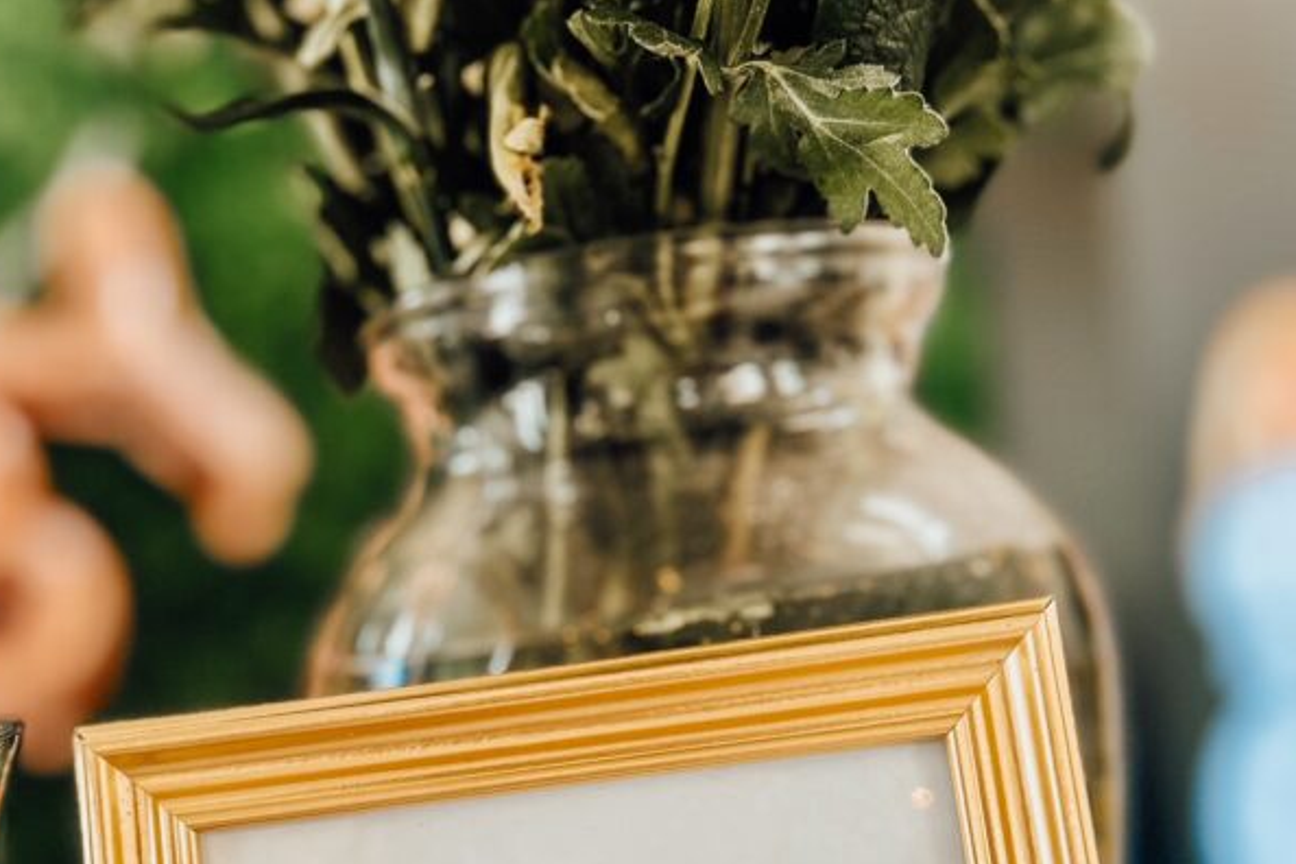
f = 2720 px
**Question:** What distance is the clear glass vessel at (x=692, y=474) from the camera at?
**Answer:** 52.4cm

**Question:** Please compute the straight-line distance between the point at (x=688, y=354) and the jar rim at (x=646, y=249).
**Answer:** 2.8cm

**Question:** Depth reading at the point at (x=858, y=278)?
**Answer:** 51.6cm

**Question:** What distance separates the jar rim at (x=646, y=249) from the camera?
**Answer:** 49.5cm

